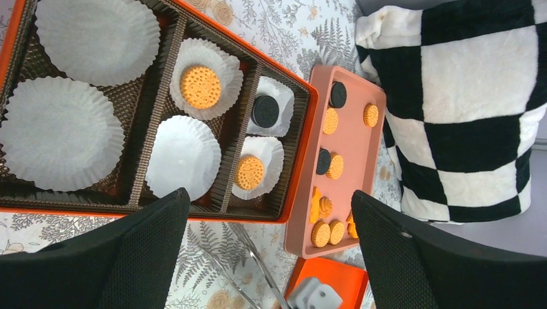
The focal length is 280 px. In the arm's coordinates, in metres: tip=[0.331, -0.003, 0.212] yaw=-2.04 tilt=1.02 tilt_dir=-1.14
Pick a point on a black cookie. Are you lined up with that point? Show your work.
Black cookie: at (264, 115)
Spot straight below the gripper: (152, 159)
Error right in the picture ≈ 0.169 m
Error up in the picture ≈ 0.042 m
Picture right, in the arm's axes = (cos(yaw), sin(yaw)) = (cos(-2.04), sin(-2.04)) = (-0.452, -0.892)
Picture up, in the arm's axes = (-sin(yaw), cos(yaw)) = (0.892, -0.452)
Move = error right × picture right + error up × picture up = 0.169 × (-0.452, -0.892) + 0.042 × (0.892, -0.452) = (-0.039, -0.170) m
Target = tip + move = (0.331, -0.003) + (-0.039, -0.170) = (0.292, -0.173) m
Length of the move = √((-0.039)² + (-0.170)²) = 0.174 m
Lined up (within 0.02 m)? 0.174 ≥ 0.02, so no
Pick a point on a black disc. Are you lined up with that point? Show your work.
Black disc: at (324, 160)
Spot straight below the gripper: (152, 159)
Error right in the picture ≈ 0.297 m
Error up in the picture ≈ -0.035 m
Picture right, in the arm's axes = (cos(yaw), sin(yaw)) = (cos(-2.04), sin(-2.04)) = (-0.452, -0.892)
Picture up, in the arm's axes = (-sin(yaw), cos(yaw)) = (0.892, -0.452)
Move = error right × picture right + error up × picture up = 0.297 × (-0.452, -0.892) + (-0.035) × (0.892, -0.452) = (-0.165, -0.249) m
Target = tip + move = (0.331, -0.003) + (-0.165, -0.249) = (0.166, -0.252) m
Length of the move = √((-0.165)² + (-0.249)²) = 0.299 m
Lined up (within 0.02 m)? 0.299 ≥ 0.02, so no
